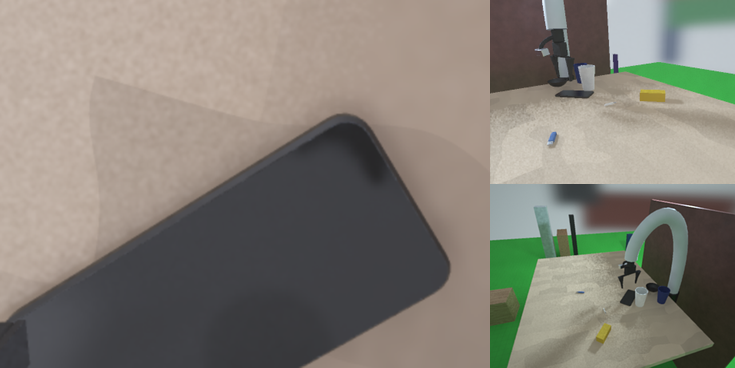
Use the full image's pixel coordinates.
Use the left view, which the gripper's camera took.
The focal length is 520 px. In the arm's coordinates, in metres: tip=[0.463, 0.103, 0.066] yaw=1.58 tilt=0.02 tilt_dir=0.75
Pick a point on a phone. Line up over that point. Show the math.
Phone: at (247, 273)
Where the gripper would land: (263, 228)
Gap right in the image ≈ -0.005 m
Gap up in the image ≈ -0.017 m
Image right, in the arm's axes = (cos(yaw), sin(yaw)) = (cos(1.58), sin(1.58)) = (-0.009, 1.000)
Image up, in the arm's axes = (-sin(yaw), cos(yaw)) = (-1.000, -0.009)
Move = gap right · image right + gap up · image up = -0.005 · (-0.009, 1.000) + (-0.017) · (-1.000, -0.009) = (0.017, -0.005) m
Target = tip + move = (0.463, 0.103) + (0.017, -0.005) = (0.480, 0.098) m
Length of the move = √(0.017² + (-0.005)²) = 0.018 m
Lined up already (within 0.02 m)? 0.018 < 0.02, so yes
